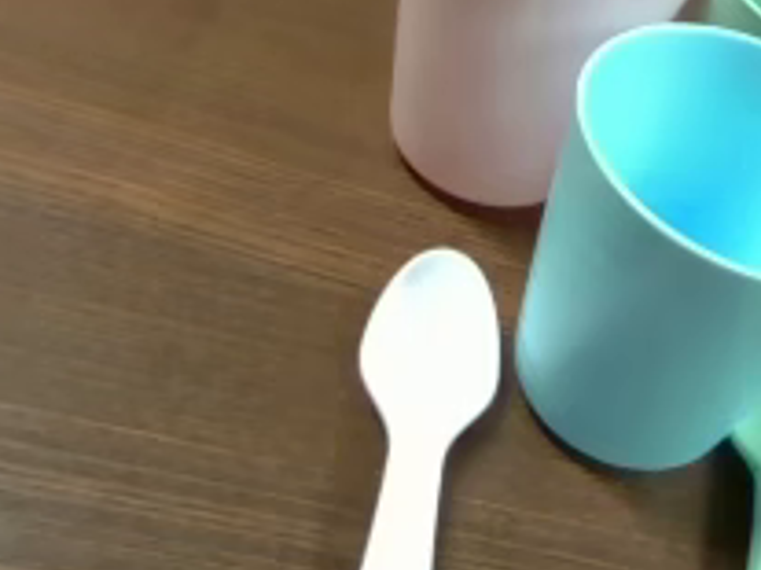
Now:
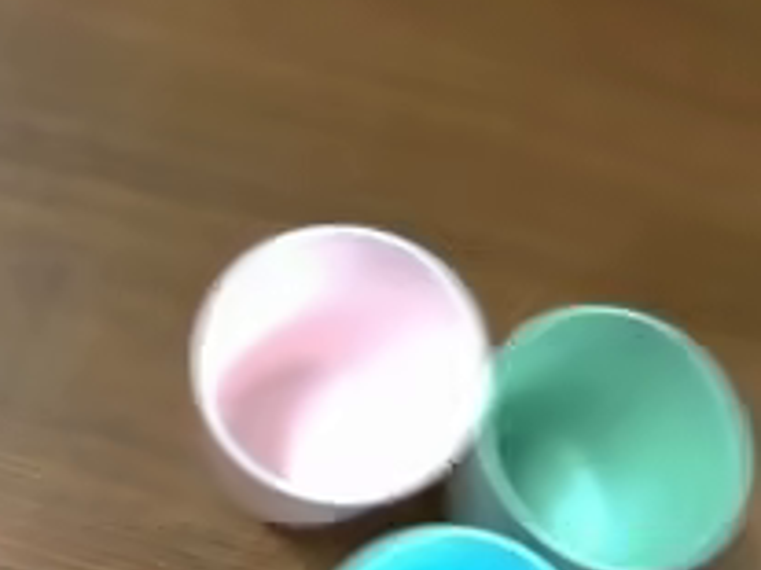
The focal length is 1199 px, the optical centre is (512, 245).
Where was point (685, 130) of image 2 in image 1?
out of view
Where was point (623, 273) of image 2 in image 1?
out of view
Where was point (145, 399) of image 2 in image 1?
[310, 103]
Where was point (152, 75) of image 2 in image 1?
out of view
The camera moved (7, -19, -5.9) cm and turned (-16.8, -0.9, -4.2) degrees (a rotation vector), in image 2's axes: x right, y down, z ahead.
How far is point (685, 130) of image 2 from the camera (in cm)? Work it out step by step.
In image 1: out of view, so can't triangulate
Depth by eye ≈ 48.4 cm
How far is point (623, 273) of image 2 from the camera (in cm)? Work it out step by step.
In image 1: out of view, so can't triangulate
Depth by eye ≈ 44.6 cm
